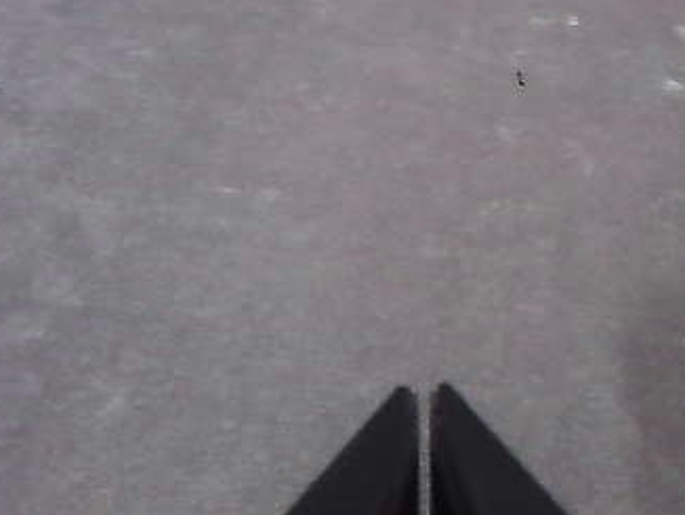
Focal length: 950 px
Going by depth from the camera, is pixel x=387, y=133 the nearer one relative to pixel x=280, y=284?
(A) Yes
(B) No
(B)
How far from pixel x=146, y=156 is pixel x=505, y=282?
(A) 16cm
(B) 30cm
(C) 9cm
(A)
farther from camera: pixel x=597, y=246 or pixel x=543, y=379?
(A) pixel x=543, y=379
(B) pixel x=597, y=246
(B)
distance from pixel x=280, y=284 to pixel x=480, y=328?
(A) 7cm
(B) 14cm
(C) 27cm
(A)
